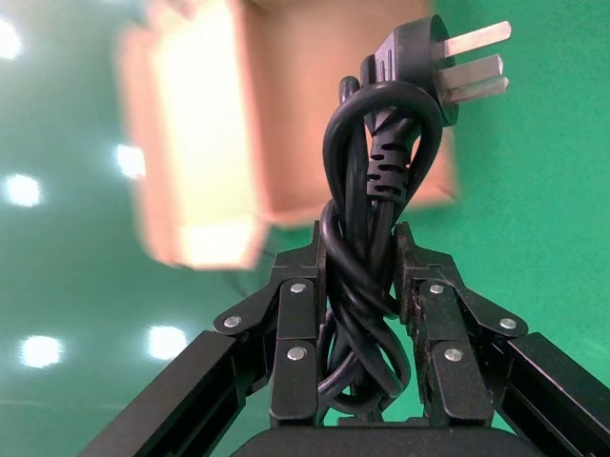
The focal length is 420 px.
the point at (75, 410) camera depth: 63.4 centimetres.
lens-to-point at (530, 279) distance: 35.2 centimetres.
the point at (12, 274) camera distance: 66.4 centimetres.
